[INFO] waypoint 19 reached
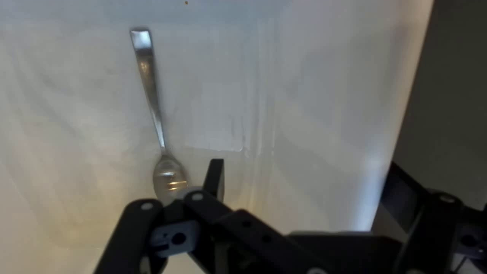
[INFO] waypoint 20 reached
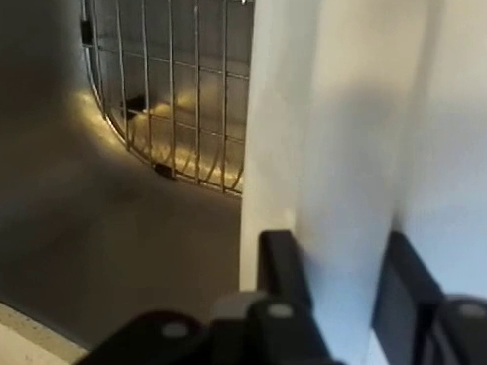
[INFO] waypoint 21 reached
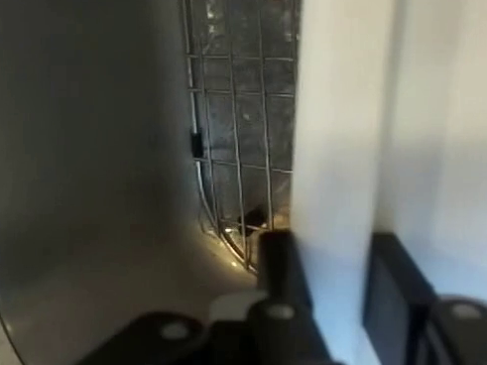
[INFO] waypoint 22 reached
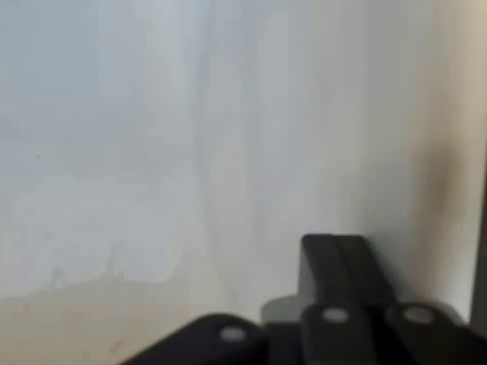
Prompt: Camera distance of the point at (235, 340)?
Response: about 11.6 cm

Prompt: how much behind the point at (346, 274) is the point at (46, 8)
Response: about 8.0 cm

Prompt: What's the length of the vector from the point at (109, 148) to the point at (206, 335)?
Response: about 13.6 cm

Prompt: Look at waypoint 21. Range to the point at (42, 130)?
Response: about 50.4 cm

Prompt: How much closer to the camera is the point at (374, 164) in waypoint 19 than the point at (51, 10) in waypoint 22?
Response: 7.9 cm

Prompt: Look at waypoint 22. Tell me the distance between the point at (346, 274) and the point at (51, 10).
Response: about 13.5 cm

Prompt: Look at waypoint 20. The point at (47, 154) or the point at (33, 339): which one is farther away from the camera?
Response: the point at (47, 154)

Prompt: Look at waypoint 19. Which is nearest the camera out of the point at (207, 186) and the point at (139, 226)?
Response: the point at (139, 226)

